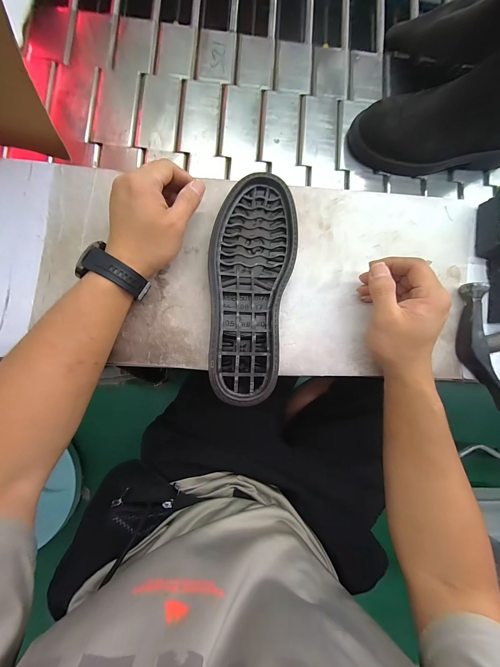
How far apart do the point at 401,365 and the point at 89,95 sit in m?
0.582

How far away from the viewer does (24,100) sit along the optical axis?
0.914 feet

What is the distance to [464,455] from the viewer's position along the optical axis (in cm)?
101.0

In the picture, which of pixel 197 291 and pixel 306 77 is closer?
pixel 197 291

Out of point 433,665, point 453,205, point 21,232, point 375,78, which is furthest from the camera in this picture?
point 375,78

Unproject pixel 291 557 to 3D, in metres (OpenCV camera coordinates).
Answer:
(0.048, 0.260, 0.302)

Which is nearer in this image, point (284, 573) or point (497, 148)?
point (284, 573)

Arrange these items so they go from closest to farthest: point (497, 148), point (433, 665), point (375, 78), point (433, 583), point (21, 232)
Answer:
point (433, 665) < point (433, 583) < point (21, 232) < point (497, 148) < point (375, 78)

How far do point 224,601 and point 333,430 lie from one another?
349 millimetres

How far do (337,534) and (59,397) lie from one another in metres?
0.468

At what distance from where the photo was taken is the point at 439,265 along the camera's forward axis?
13.94 inches

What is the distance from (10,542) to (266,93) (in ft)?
2.039

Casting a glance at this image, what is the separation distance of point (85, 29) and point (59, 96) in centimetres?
12.8

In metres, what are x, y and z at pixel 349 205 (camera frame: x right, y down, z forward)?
(0.134, -0.174, 0.352)

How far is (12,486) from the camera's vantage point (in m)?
0.215

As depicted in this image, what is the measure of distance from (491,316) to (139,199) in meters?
0.455

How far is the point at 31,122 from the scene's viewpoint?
0.301 metres

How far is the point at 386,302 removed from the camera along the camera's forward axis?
0.270 metres

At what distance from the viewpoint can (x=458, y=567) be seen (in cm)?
26.2

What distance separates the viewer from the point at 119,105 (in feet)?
1.305

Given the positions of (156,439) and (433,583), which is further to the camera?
(156,439)

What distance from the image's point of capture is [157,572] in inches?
8.13

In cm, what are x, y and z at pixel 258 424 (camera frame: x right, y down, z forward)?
(1.5, 15.6, 44.5)
